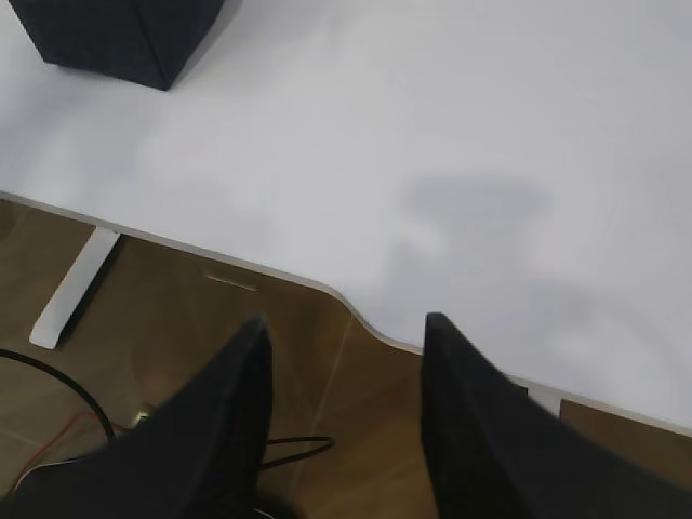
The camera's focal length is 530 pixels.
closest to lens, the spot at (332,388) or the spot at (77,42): spot at (77,42)
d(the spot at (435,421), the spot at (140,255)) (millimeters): 1295
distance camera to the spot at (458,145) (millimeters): 434
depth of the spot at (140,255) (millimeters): 1289
